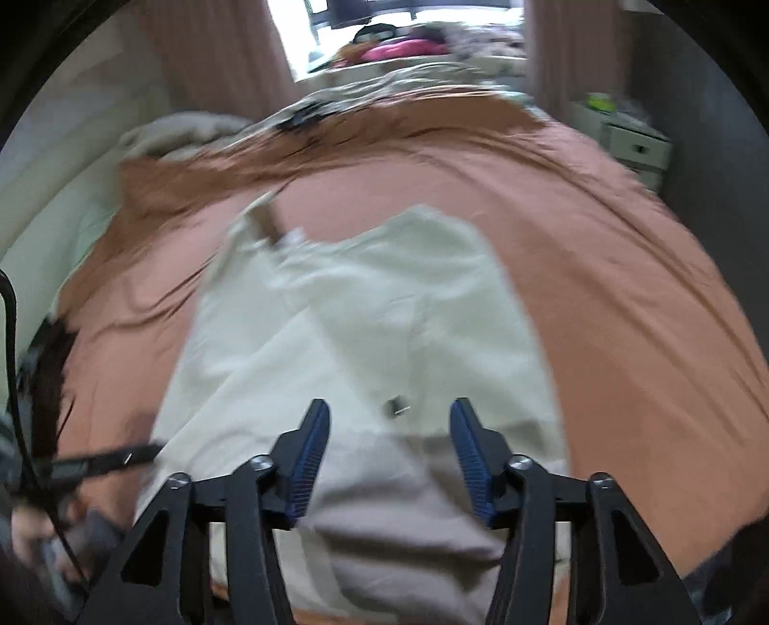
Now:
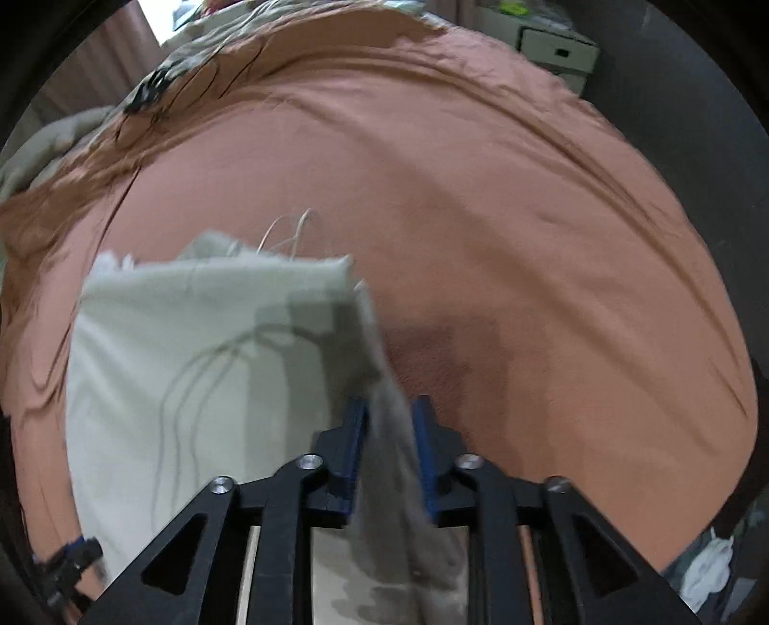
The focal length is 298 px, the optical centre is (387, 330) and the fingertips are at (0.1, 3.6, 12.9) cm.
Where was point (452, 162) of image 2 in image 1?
[552, 221]
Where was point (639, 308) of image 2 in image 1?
[674, 321]
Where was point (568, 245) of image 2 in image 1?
[626, 277]
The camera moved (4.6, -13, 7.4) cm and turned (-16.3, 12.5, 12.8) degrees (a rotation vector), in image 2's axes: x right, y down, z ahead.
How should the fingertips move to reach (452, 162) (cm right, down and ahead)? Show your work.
Same point in image 1: (552, 221)
Lens distortion: too large to triangulate
Estimated depth ≈ 26.0 cm
Right of the camera ≈ 6.5 cm
Down from the camera ≈ -16.9 cm
Offset = (right, down, depth) - fingertips = (6.5, -16.9, 26.0) - (0.1, 3.6, 12.9) = (6.4, -20.5, 13.1) cm
Between the fingers? no
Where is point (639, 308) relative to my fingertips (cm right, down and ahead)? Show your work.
Same point in image 1: (674, 321)
Lens distortion: too large to triangulate
Estimated depth ≈ 20.0 cm
Right of the camera ≈ 23.2 cm
Down from the camera ≈ -2.0 cm
Offset = (right, down, depth) - fingertips = (23.2, -2.0, 20.0) - (0.1, 3.6, 12.9) = (23.1, -5.6, 7.1) cm
Between the fingers? no
